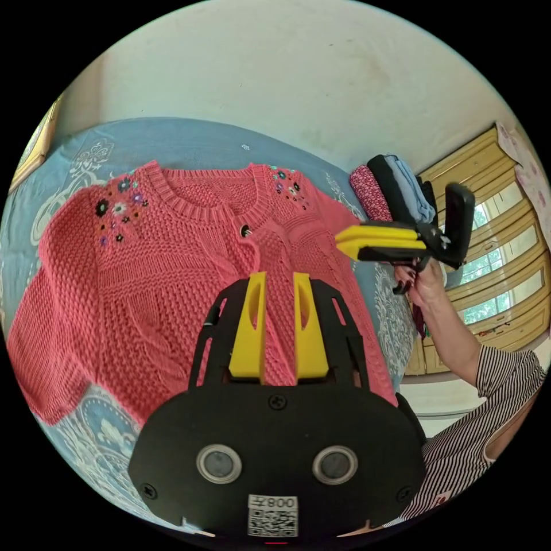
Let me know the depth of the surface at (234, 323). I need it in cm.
The depth is 8.2 centimeters.

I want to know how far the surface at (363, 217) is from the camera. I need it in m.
Around 0.648 meters.

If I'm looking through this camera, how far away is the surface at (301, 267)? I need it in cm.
About 29.8 centimeters.

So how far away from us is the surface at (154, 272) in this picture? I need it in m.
It's about 0.168 meters away.

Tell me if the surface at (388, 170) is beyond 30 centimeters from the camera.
Yep

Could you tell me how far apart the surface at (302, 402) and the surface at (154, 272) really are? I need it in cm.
Estimated: 21.0 centimeters.

